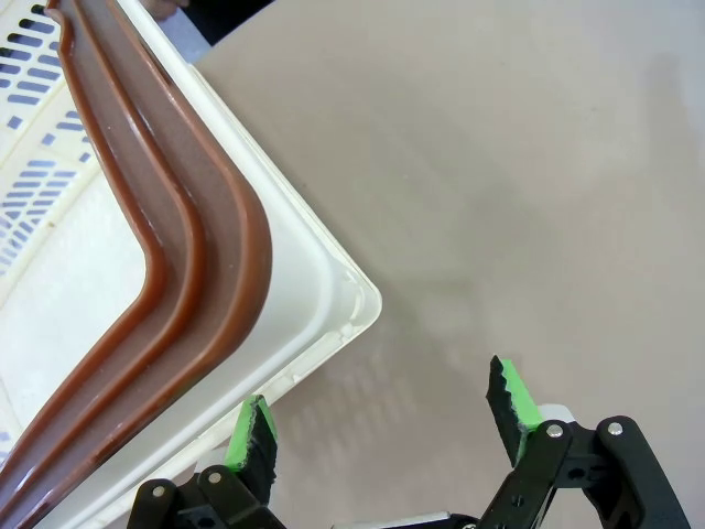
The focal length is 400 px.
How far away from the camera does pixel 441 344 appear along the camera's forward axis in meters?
0.24

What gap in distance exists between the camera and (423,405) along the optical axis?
23.8 cm

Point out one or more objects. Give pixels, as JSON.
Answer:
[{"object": "shopping basket", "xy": [322, 295]}]

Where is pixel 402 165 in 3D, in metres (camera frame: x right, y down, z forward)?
(0.032, -0.070, 0.256)

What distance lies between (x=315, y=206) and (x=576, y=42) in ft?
0.81

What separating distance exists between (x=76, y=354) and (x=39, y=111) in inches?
7.84

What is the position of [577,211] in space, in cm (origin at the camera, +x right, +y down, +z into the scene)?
(14.8, -4.0, 23.5)

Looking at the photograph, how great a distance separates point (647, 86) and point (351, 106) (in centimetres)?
24.1

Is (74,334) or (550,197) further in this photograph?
(74,334)

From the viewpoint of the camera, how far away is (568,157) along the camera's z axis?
0.786ft

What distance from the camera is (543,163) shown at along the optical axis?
24.2 centimetres

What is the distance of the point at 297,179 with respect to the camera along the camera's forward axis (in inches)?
10.48

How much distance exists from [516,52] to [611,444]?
0.28 m

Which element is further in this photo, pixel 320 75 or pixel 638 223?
pixel 320 75

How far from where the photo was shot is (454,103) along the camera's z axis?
256 mm

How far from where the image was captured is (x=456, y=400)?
0.23 m

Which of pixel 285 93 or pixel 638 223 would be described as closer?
pixel 638 223

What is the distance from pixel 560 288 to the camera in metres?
0.23
